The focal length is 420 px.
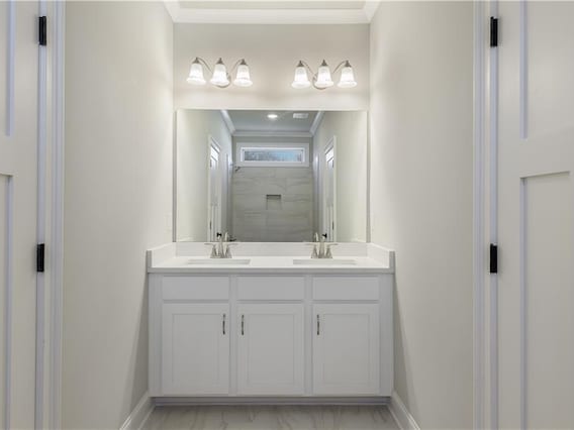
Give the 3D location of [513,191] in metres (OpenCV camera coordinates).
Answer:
(0.71, -0.07, 1.34)

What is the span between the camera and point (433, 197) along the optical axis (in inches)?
74.8

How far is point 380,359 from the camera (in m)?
2.54

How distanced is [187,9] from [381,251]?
2.14 metres

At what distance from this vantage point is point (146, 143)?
242 cm

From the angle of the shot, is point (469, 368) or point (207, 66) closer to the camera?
point (469, 368)

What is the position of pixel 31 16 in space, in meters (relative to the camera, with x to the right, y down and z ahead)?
(-0.82, -0.64, 1.34)

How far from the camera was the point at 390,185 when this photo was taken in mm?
2571

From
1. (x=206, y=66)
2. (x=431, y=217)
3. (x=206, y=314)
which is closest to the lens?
(x=431, y=217)

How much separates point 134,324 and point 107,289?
1.53 ft

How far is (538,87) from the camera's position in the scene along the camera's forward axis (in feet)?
3.99

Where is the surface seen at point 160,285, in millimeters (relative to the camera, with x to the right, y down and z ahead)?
(-758, 420, 2494)

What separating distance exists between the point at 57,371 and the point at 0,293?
1.34 feet

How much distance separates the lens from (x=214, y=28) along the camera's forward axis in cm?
304

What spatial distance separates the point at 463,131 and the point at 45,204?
1526 mm

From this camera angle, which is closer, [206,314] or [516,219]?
[516,219]

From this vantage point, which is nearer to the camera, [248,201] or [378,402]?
[378,402]

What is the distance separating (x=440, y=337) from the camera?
1819 mm

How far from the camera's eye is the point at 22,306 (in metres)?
1.30

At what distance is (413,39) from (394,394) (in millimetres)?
1974

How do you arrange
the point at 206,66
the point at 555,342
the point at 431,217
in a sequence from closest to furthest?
1. the point at 555,342
2. the point at 431,217
3. the point at 206,66

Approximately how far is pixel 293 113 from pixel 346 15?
77 cm

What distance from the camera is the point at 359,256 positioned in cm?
307
